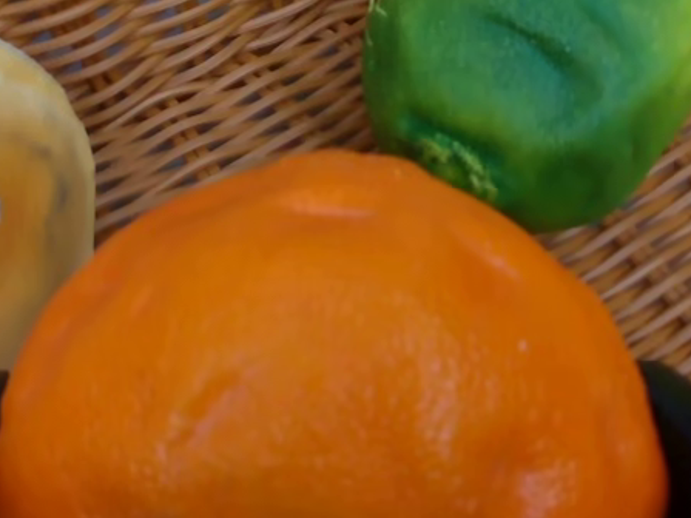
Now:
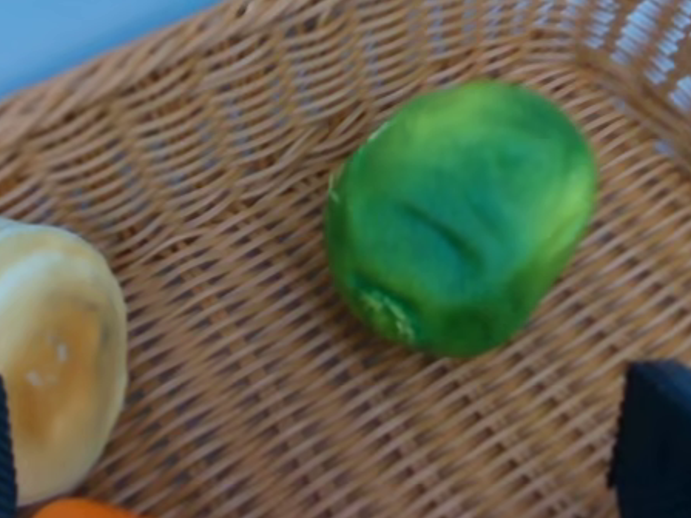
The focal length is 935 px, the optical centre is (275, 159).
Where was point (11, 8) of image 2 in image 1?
out of view
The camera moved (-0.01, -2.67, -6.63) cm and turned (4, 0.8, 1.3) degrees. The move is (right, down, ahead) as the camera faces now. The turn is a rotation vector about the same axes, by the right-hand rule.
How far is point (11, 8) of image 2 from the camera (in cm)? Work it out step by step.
In image 1: out of view, so can't triangulate
Depth ≈ 27.0 cm
